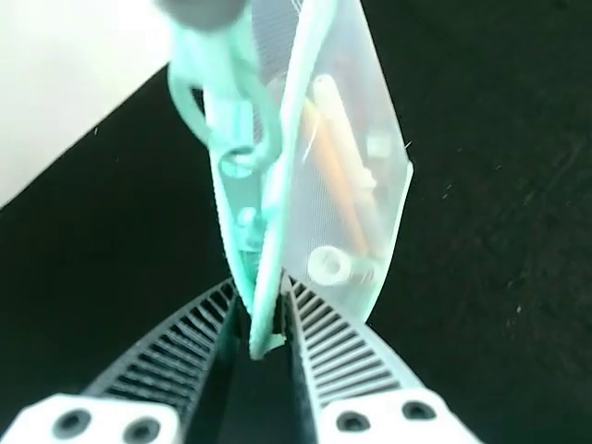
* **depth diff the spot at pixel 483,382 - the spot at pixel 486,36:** -6.0 centimeters
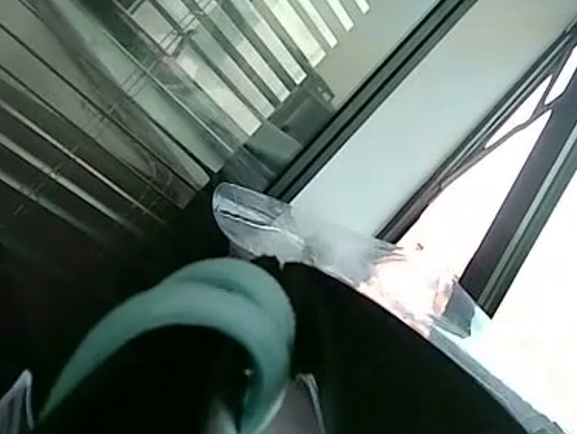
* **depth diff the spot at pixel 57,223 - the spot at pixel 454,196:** -20.6 centimeters
